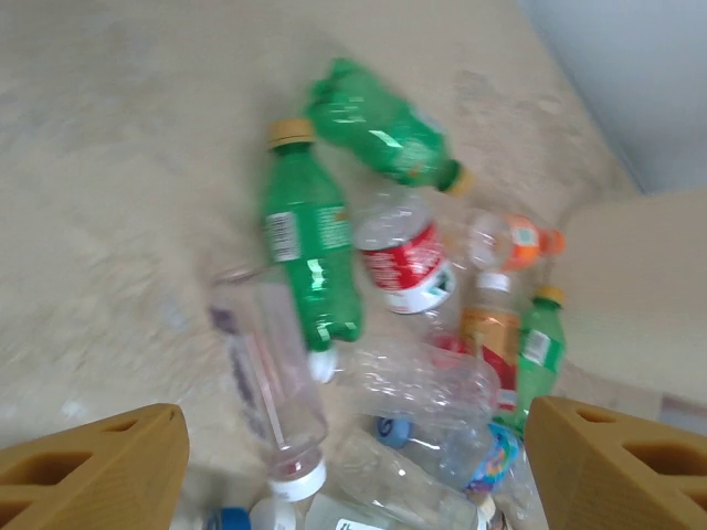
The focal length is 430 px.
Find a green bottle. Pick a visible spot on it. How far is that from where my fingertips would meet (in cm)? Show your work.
Where the fingertips would meet: pixel (352, 419), depth ≈ 9.4 cm
Green bottle: pixel (309, 248), depth ≈ 28.2 cm
Forward = object depth - fingertip depth = 28.2 - 9.4 = 18.8 cm
Right of the fingertips ≈ -2.6 cm
Down from the fingertips ≈ -4.3 cm
Distance = sqrt(forward^2 + right^2 + down^2) = sqrt(18.8^2 + (-2.6)^2 + (-4.3)^2) = 19.5 cm
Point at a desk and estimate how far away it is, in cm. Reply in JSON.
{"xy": [99, 166], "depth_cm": 26.5}
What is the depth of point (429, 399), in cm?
33.1
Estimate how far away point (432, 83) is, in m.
0.43
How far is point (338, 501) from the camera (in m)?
0.36
